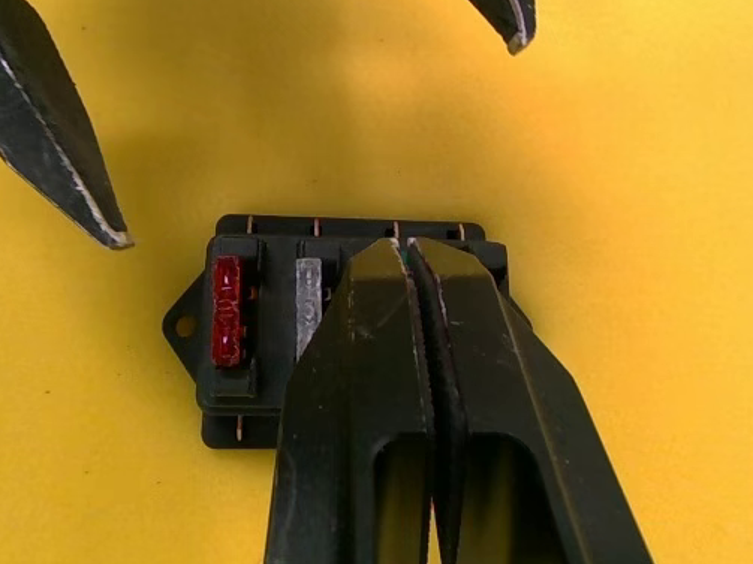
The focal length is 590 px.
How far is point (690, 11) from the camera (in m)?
0.157
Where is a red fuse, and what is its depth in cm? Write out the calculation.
Location: (228, 332)
Opposite edges: (228, 256), (228, 367)
Size in pixels = 367 − 256 = 111 px
Actual size ≈ 2.1 cm
Distance = focal length × actual size ÷ size in pixels = 590 × 2.1 ÷ 111 = 11.2 cm
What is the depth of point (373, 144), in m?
0.149
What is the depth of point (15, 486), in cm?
12.3
